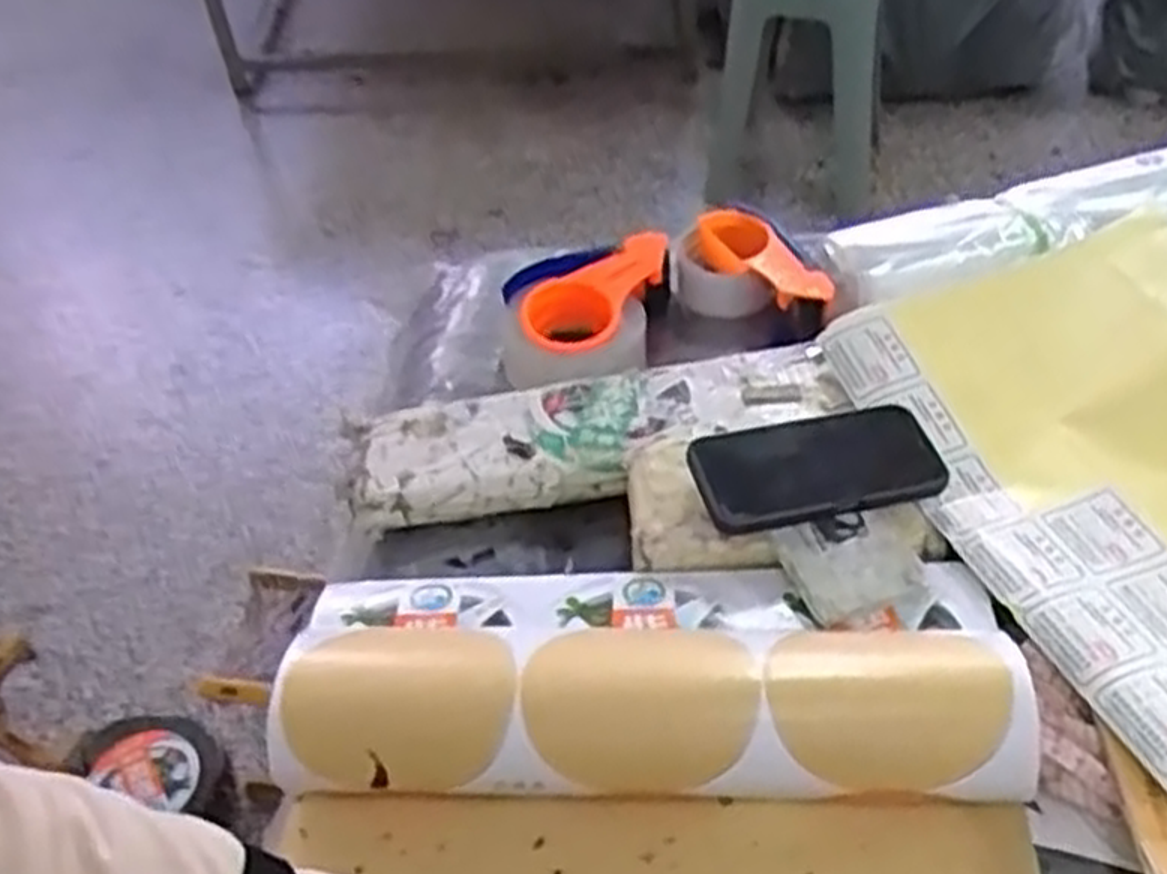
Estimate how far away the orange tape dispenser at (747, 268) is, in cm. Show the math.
Endpoints: (678, 286), (836, 286)
Real size ≈ 13.4 cm
Size in pixels = 836 - 678 = 158 px
Focal length ≈ 1140 px
Depth = focal length · real size / size in pixels = 1140 · 13.4 / 158 = 96.7 cm
